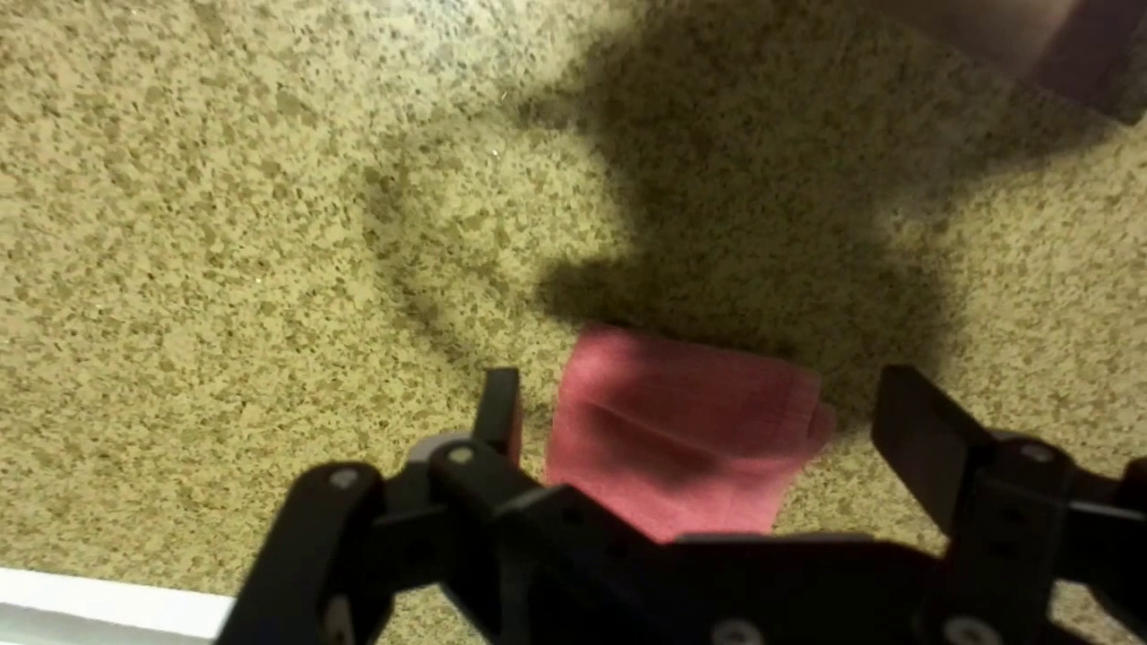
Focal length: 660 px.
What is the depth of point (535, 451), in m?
0.362
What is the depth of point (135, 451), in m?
0.351
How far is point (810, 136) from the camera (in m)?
0.291
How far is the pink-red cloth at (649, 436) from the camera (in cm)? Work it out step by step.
Real size ≈ 12.4 cm
Endpoints: (554, 418), (800, 466)
Size in pixels = √((800 − 554)² + (466 − 418)²) = 251 px
Depth = focal length × real size / size in pixels = 660 × 12.4 / 251 = 32.6 cm
